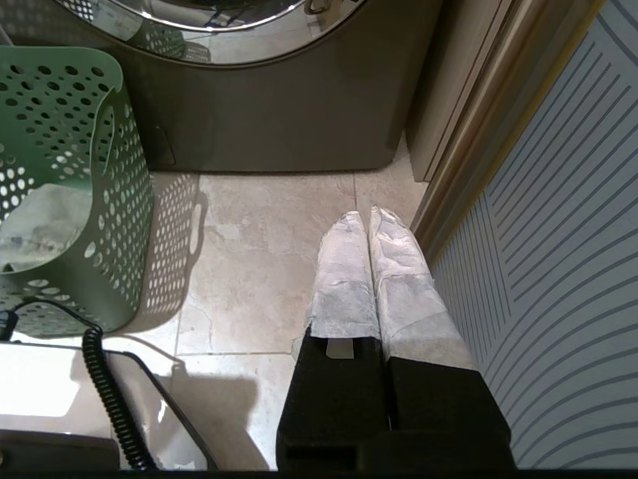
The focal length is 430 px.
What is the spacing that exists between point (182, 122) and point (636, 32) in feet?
2.304

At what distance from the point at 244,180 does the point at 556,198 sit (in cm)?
71.4

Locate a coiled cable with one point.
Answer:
(102, 378)

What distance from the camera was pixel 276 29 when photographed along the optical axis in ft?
1.969

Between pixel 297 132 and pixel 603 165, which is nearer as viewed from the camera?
pixel 603 165

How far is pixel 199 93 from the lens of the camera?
0.713 metres

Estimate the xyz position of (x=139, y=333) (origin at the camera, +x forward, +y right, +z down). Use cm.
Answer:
(74.4, -31.1, 16.1)

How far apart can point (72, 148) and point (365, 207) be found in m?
0.573

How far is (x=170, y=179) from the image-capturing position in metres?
0.903

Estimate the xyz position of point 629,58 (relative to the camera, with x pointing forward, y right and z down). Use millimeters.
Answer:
(221, 166, -96)

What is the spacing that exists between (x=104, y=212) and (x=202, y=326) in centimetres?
26.7

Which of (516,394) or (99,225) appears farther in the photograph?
(99,225)

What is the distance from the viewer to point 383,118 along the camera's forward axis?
787 mm

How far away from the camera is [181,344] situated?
73.9 centimetres

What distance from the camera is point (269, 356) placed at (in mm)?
737

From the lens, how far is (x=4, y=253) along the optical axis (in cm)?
65.1

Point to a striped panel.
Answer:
[621, 233]

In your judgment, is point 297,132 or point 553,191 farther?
point 297,132

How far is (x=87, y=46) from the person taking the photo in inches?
25.23

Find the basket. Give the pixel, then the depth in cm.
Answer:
(36, 100), 71.0 cm
